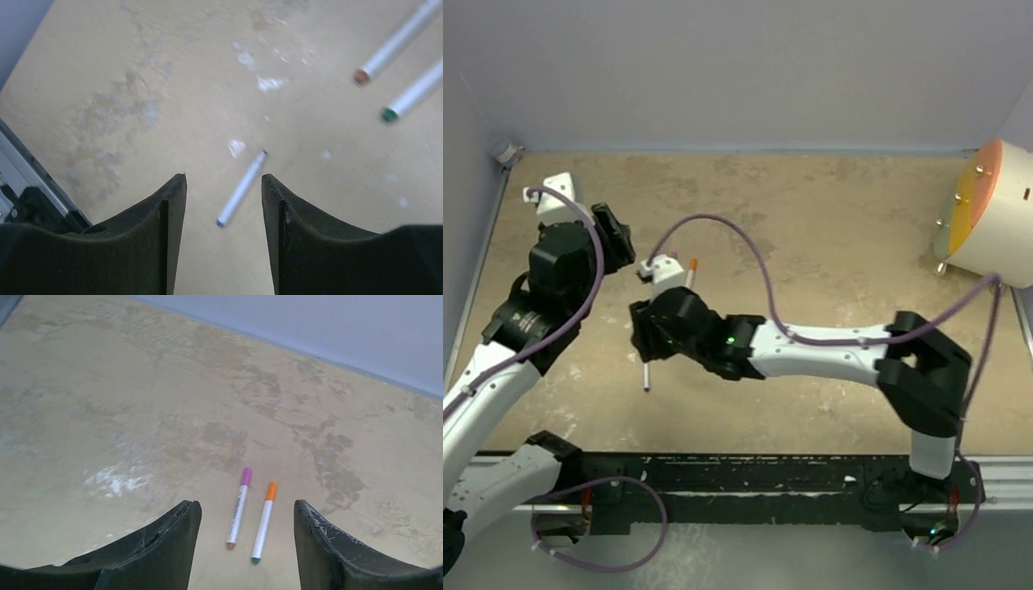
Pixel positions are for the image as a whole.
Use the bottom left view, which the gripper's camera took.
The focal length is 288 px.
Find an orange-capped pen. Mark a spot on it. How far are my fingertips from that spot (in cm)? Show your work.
Where the fingertips would meet: at (246, 504), depth ≈ 14.8 cm
Orange-capped pen: at (263, 523), depth ≈ 42.2 cm
Forward = object depth − fingertip depth = 42.2 − 14.8 = 27.4 cm
Right of the fingertips ≈ 1.2 cm
Down from the fingertips ≈ 7.2 cm
Straight-line distance = √(forward² + right² + down²) = √(27.4² + 1.2² + 7.2²) = 28.4 cm
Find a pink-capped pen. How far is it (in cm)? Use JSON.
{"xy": [238, 508], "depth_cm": 41.8}
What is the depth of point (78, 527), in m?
0.351
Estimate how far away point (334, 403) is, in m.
0.573
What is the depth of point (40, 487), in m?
0.356
